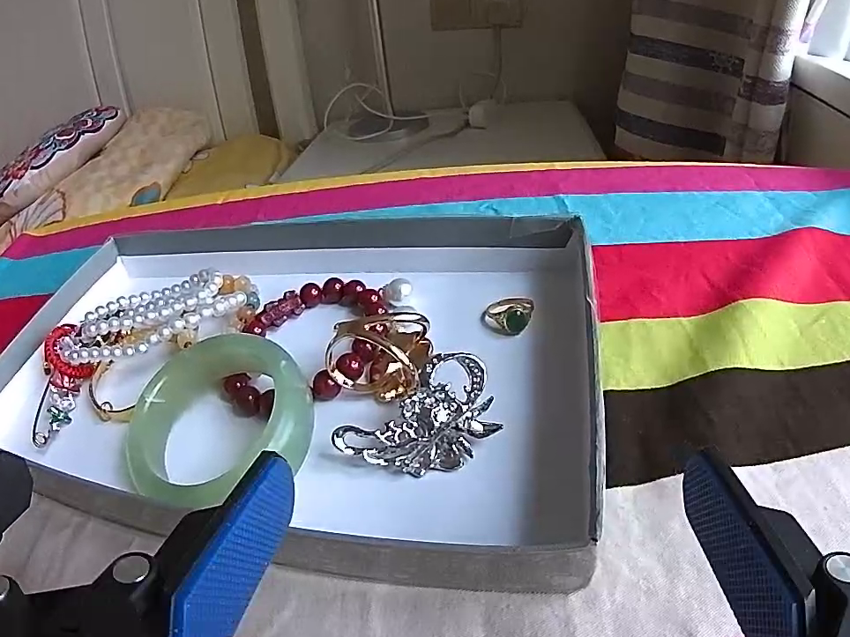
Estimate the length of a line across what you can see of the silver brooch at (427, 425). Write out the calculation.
Real size ≈ 4.9 cm
Edge pixels: (376, 464), (485, 382)
Size in the image = √((485 − 376)² + (464 − 382)²) = 136 px
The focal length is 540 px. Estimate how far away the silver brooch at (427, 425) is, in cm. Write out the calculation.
Depth = focal length × real size ÷ size in the image = 540 × 4.9 ÷ 136 = 19.5 cm
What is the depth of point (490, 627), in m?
0.139
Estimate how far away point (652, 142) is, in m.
0.756
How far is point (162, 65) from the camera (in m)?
0.930
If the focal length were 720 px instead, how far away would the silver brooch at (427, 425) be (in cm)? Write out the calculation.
Depth = focal length × real size ÷ size in the image = 720 × 4.9 ÷ 136 = 25.9 cm
